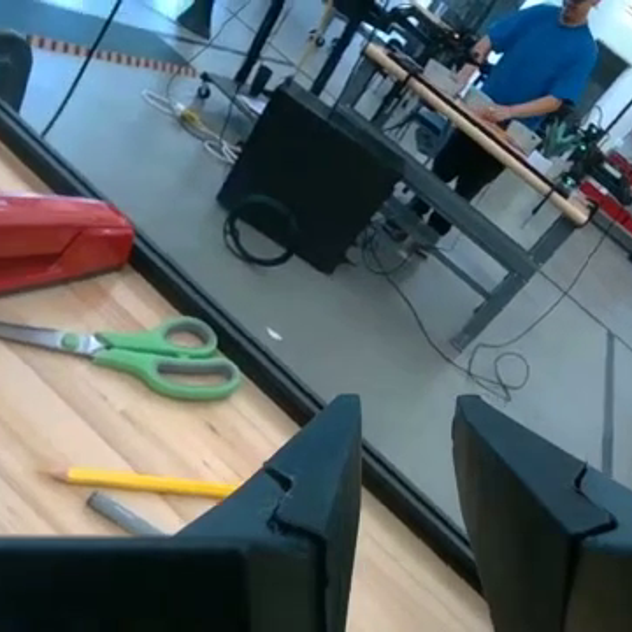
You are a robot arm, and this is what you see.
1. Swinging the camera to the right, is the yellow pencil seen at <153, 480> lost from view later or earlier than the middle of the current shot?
earlier
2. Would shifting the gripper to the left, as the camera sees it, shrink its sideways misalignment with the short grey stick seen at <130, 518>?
yes
